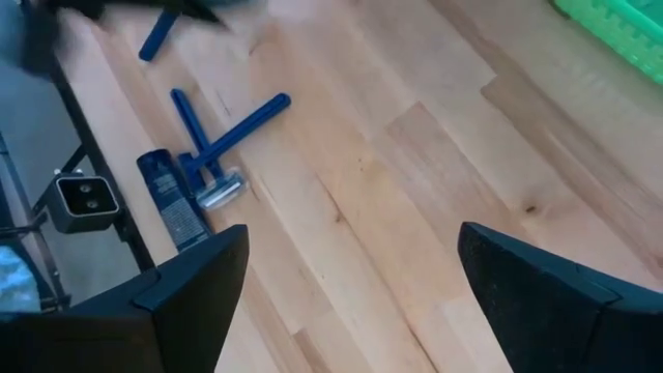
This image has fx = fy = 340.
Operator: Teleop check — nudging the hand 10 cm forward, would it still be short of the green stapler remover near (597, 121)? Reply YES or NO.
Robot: I can't see the green stapler remover here.
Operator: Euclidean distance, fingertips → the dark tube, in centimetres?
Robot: The gap is 22.4 cm.
